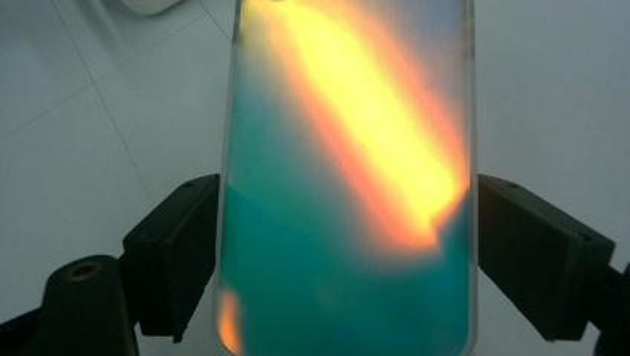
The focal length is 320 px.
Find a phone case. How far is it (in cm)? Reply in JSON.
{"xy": [349, 184], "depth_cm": 8.4}
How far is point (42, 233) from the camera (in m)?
0.185
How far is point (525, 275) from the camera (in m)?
0.072
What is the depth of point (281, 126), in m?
0.085
